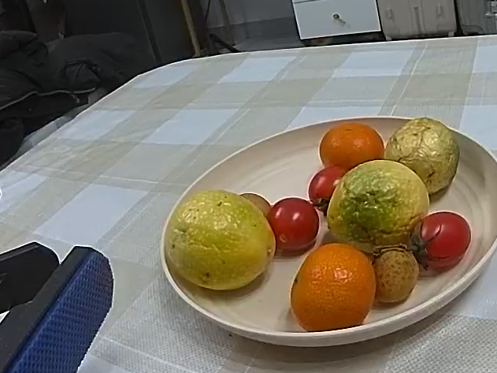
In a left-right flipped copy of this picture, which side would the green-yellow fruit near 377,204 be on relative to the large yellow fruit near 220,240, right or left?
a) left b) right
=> a
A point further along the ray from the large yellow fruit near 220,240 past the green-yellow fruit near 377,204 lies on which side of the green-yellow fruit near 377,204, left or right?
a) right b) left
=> a
